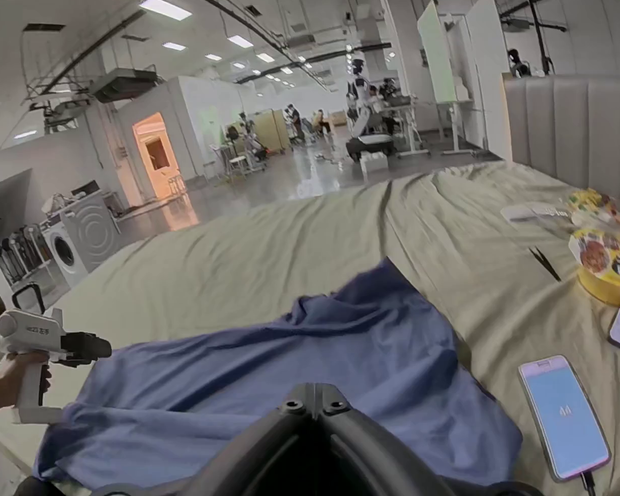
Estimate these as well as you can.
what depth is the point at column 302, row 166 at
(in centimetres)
513 centimetres.
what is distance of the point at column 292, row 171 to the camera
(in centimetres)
492 centimetres.
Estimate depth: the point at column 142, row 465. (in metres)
0.25 metres.
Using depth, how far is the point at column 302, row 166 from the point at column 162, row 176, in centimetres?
414 centimetres.
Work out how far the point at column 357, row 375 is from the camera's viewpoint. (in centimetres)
33 centimetres.
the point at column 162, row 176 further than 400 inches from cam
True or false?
False.
